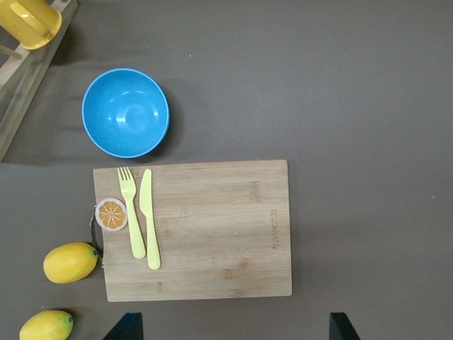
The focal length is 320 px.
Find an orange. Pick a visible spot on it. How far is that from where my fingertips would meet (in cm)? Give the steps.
Where the fingertips would meet: pixel (237, 319), depth ≈ 16.4 cm
Orange: pixel (111, 212), depth ≈ 53.9 cm
Forward = object depth - fingertip depth = 53.9 - 16.4 = 37.5 cm
Right of the fingertips ≈ -23.8 cm
Down from the fingertips ≈ -4.1 cm
Straight-line distance = √(forward² + right² + down²) = √(37.5² + (-23.8)² + (-4.1)²) = 44.6 cm
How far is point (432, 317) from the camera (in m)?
0.572
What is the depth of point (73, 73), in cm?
53.0
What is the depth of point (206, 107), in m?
0.534
